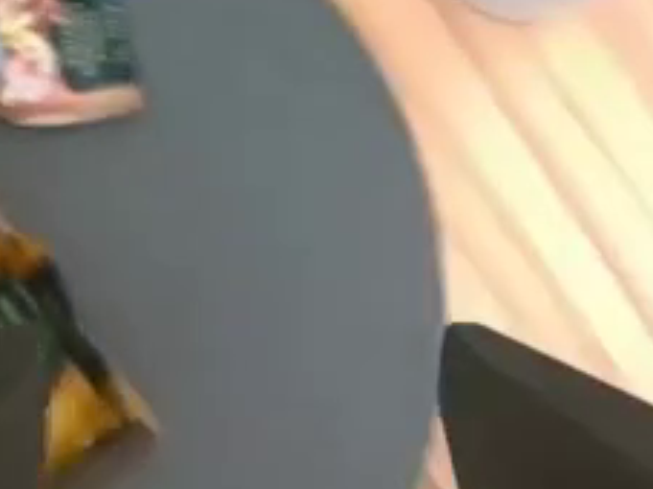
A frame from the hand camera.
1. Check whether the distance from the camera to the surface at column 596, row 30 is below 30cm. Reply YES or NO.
NO.
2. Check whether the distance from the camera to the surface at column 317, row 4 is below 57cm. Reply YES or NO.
YES.
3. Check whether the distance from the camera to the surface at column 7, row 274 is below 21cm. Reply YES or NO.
NO.
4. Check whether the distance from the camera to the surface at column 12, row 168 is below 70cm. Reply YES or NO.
YES.
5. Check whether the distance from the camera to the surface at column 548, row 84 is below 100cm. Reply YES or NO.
YES.
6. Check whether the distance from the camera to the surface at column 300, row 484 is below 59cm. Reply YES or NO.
YES.
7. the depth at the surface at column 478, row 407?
10.1cm.
